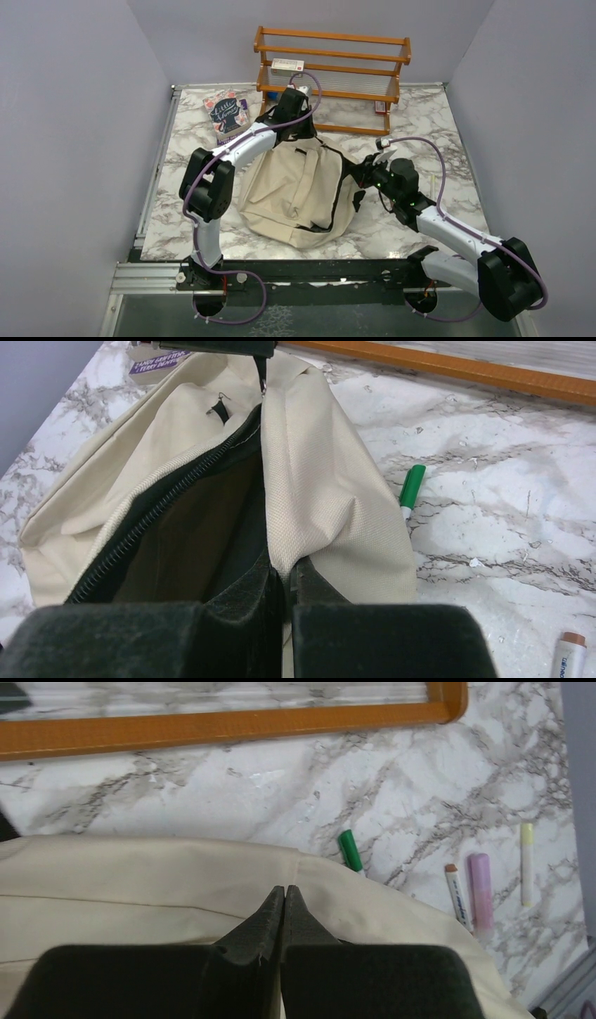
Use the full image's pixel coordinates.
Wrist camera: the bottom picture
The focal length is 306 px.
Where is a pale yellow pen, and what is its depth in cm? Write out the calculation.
Pixel: (526, 863)
Edges: (526, 822), (526, 906)
Apparent size = 906 - 822 = 84 px
Real size ≈ 12.6 cm
Depth = focal length · real size / apparent size = 306 · 12.6 / 84 = 45.9 cm
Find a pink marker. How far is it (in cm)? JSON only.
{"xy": [481, 893], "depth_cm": 38.3}
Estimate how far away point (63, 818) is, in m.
0.20
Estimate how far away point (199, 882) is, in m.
0.20
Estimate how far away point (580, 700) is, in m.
0.46
